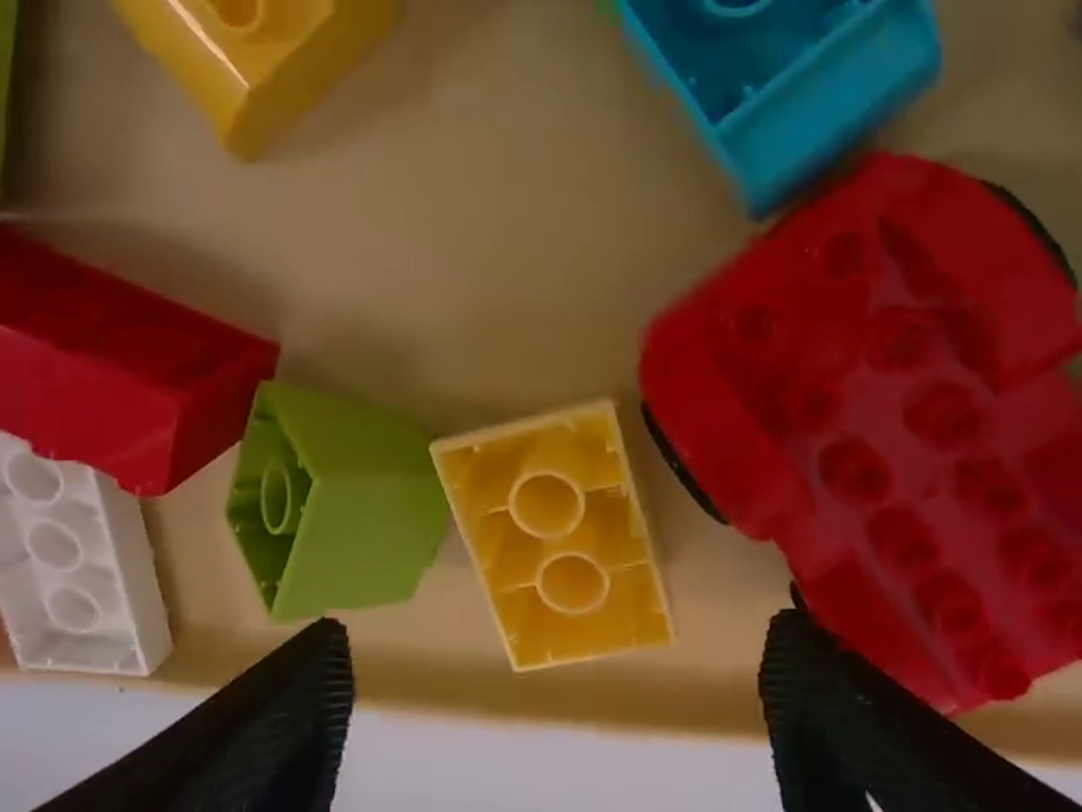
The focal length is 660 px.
> How wide must the gripper open to fit around the yellow block at <538, 489> (metres)? Just the number.
0.032
> What distance separates the yellow block at <538, 489> from the green block at <335, 511> (metres)? Just the number.
0.035
